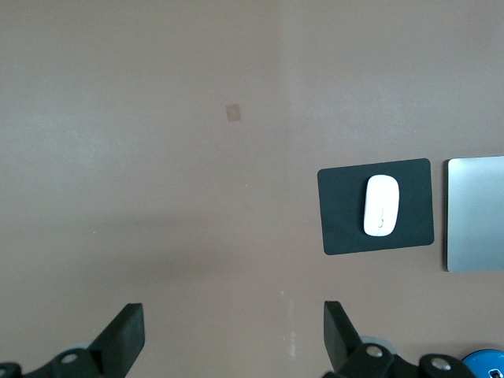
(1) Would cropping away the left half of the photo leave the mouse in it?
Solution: yes
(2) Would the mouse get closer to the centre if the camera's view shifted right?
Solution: yes
